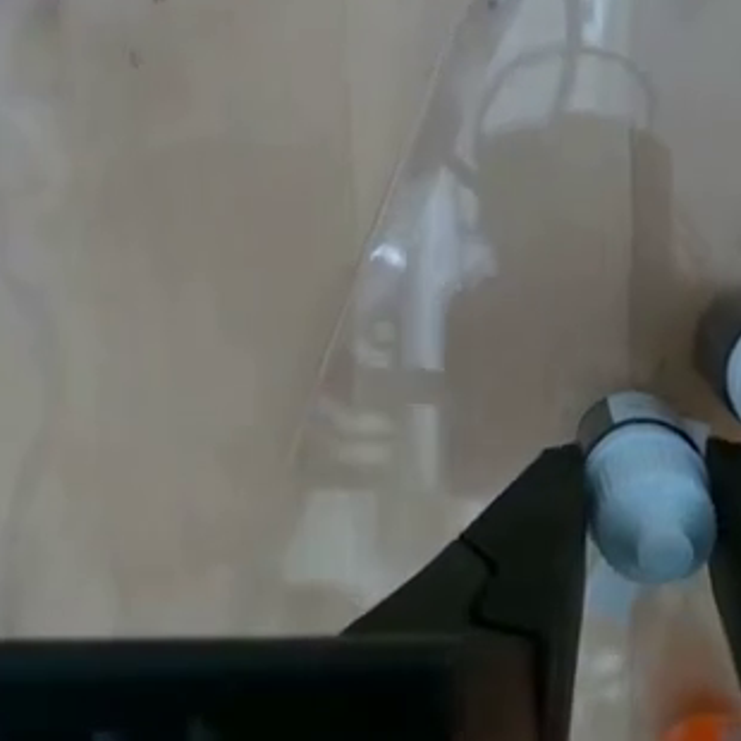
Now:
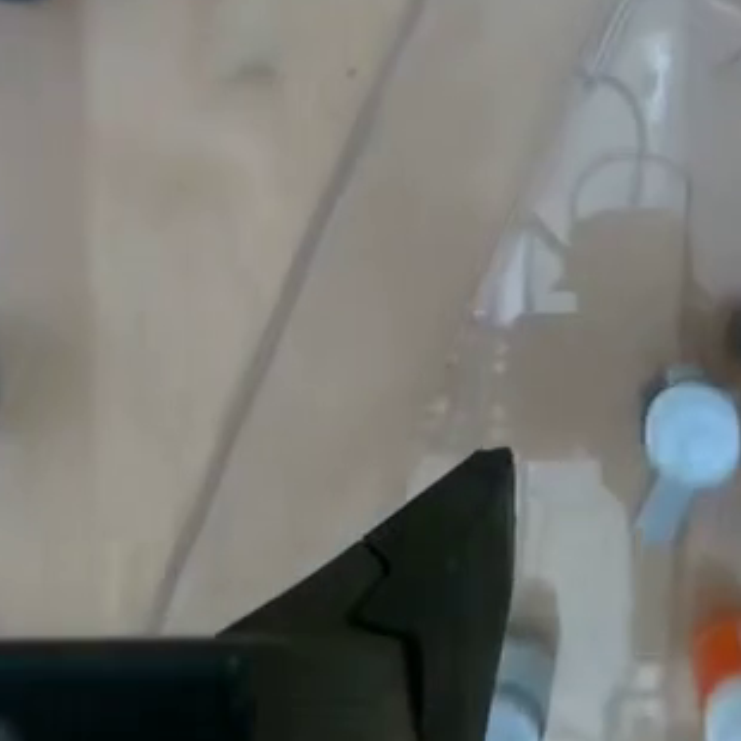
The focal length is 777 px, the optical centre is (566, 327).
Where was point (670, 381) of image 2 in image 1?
[619, 417]
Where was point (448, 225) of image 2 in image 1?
[309, 207]
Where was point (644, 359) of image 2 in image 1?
[583, 380]
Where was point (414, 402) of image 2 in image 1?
[279, 447]
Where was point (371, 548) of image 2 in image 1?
on the gripper
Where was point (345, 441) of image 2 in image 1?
[189, 500]
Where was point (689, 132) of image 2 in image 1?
[636, 69]
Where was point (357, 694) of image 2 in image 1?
on the gripper
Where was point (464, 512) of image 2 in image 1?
on the gripper
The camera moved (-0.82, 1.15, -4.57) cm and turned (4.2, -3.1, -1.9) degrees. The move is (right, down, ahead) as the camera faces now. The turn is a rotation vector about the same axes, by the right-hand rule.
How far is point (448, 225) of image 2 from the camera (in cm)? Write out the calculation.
Same point in image 1: (309, 207)
Lens distortion: small
Corrected for the turn = (309, 207) rotated by (-4.2, 3.1, 1.9) degrees = (360, 259)
Parallax in x = 360 - 448 = -88 px
Pixels from centre = 360 - 566 = -206 px
Depth = (focal length · move right - pixels from centre · move ahead) / parallax = (777 · (-0.82) - (-206) · (-4.57)) / (-88) = (-637.14 - 941.42) / (-88) = -1578.56 / (-88) = 17.9 cm
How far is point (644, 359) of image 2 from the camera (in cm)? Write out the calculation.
Same point in image 1: (583, 380)
Lens distortion: small
Corrected for the turn = (583, 380) rotated by (-4.2, 3.1, 1.9) degrees = (623, 439)
Parallax in y = 439 - 359 = 80 px
Pixels from centre = 439 - 327 = 112 px
Depth = (focal length · move down - pixels from centre · move ahead) / parallax = (777 · 1.15 - 112 · (-4.57)) / 80 = (893.55 - (-511.84)) / 80 = 1405.39 / 80 = 17.6 cm
